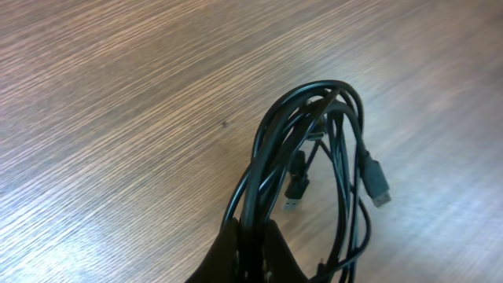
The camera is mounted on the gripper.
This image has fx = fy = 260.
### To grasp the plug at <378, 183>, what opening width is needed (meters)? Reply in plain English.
Edge to edge, the plug at <378, 183> spans 0.014 m.

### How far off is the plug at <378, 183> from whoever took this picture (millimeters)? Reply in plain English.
In camera coordinates, the plug at <378, 183> has a depth of 168 mm.

